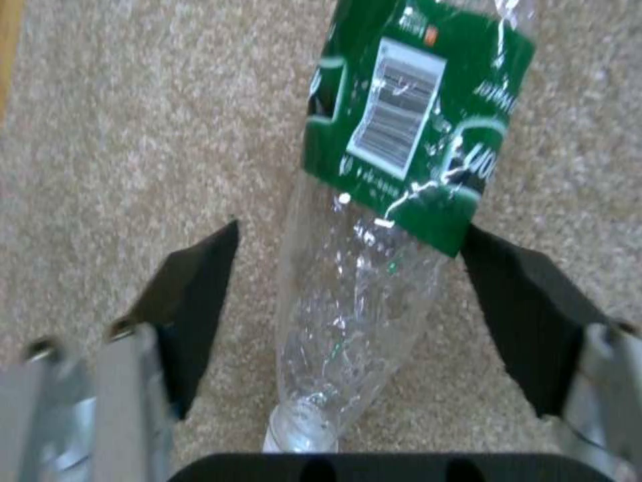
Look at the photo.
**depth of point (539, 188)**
I'd estimate 5.1 inches.

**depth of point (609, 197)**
I'd estimate 4.7 inches.

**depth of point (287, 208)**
I'd estimate 6.7 inches.

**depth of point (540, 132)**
I'd estimate 5.1 inches.

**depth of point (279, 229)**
I'd estimate 6.8 inches.

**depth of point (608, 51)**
I'd estimate 4.8 inches.

